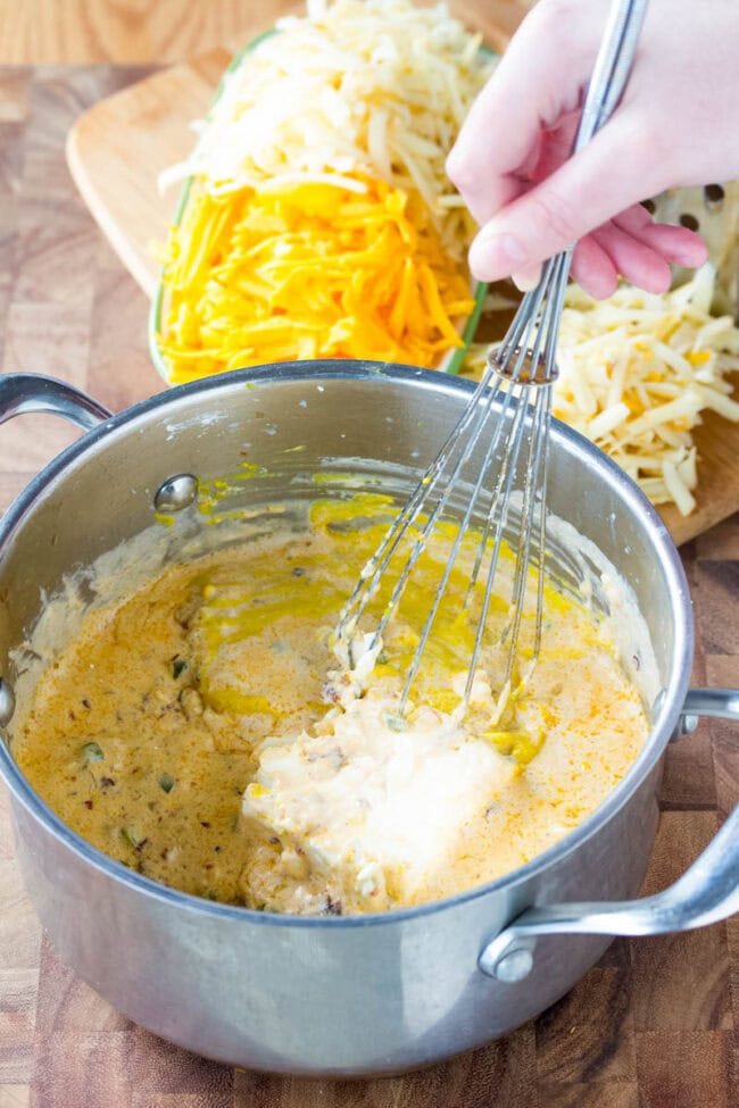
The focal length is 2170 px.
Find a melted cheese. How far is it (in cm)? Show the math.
Pixel: (316, 748)
Opposite edges: (16, 721), (644, 739)
Size in the image = sqrt((644 - 16)^2 + (739 - 721)^2) = 628 px
Real size ≈ 21.0 cm
Distance = focal length * real size / size in the image = 2170 * 21.0 / 628 = 72.6 cm
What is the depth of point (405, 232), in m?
0.860
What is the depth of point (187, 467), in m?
0.751
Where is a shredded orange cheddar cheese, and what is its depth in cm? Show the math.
Pixel: (307, 280)
Opposite edges: (164, 284), (462, 275)
Size in the image = sqrt((462 - 164)^2 + (284 - 275)^2) = 298 px
Real size ≈ 11.8 cm
Distance = focal length * real size / size in the image = 2170 * 11.8 / 298 = 85.9 cm
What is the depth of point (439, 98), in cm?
91.3
